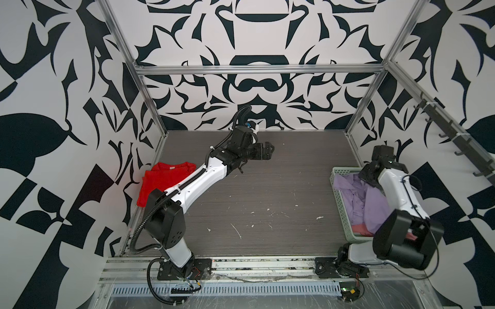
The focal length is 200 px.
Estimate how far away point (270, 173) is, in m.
1.03
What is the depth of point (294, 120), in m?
1.23
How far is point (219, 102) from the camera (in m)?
1.13
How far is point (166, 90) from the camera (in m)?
1.06
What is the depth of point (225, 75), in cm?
100.8
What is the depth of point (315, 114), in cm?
119.3
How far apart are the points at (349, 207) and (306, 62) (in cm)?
69.7
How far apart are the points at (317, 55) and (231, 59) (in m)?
0.41
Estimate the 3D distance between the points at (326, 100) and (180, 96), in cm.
82.7
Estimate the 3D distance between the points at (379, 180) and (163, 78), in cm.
104.9
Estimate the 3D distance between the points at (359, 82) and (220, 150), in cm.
85.9
